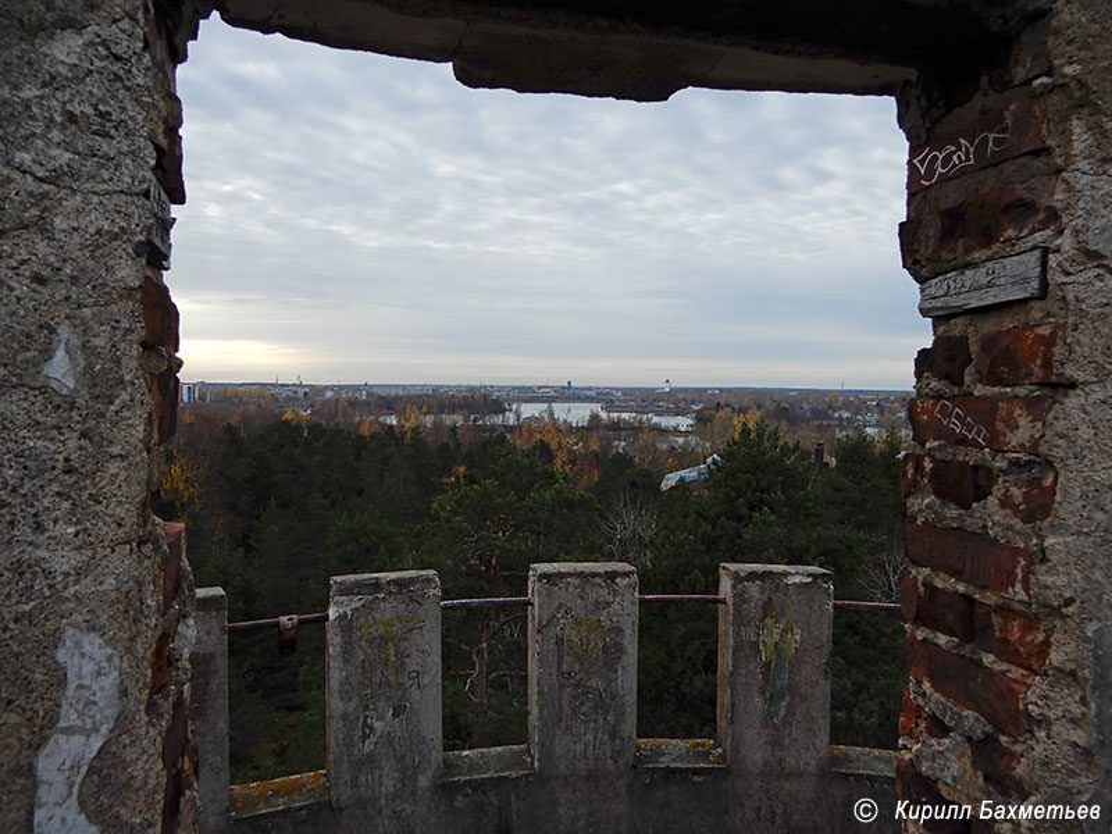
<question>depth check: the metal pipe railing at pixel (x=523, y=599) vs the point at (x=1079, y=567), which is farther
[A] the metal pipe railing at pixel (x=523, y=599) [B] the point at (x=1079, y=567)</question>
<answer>A</answer>
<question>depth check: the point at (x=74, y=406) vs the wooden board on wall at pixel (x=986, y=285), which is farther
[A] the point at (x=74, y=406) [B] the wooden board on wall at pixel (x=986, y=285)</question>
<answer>B</answer>
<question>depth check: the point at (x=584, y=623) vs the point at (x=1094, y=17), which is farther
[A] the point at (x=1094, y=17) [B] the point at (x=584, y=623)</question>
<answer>B</answer>
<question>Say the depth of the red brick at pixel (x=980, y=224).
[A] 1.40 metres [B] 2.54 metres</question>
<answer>A</answer>
